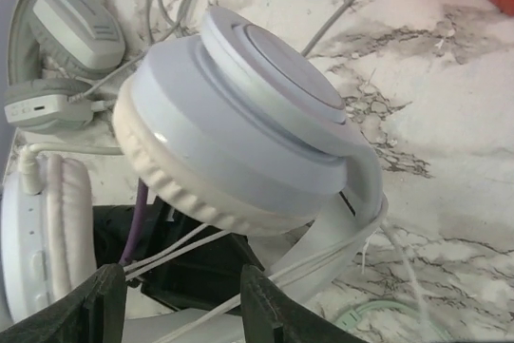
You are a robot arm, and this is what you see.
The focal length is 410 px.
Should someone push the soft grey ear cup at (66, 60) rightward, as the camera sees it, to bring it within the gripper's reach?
yes
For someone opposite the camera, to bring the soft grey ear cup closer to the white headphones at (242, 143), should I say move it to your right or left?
left
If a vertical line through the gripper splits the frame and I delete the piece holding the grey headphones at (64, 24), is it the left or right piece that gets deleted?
left
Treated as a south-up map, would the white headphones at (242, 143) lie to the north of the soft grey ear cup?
yes
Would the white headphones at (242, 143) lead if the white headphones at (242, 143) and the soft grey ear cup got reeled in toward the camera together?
yes
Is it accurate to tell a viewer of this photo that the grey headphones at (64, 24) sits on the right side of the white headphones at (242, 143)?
no
